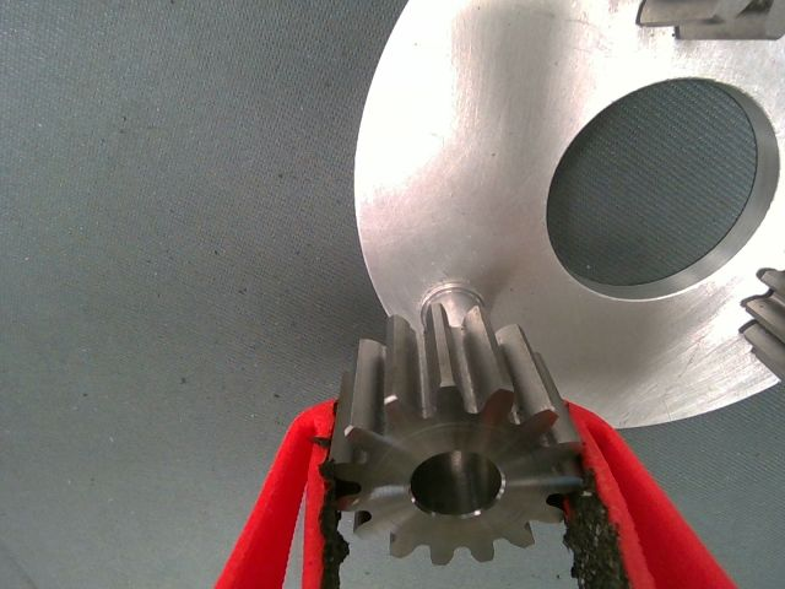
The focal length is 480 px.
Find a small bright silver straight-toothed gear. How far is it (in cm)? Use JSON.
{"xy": [456, 442], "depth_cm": 7.4}
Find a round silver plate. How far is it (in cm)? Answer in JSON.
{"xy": [486, 86], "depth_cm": 9.7}
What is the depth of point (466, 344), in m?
0.083
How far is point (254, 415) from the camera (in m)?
0.149
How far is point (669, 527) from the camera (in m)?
0.065
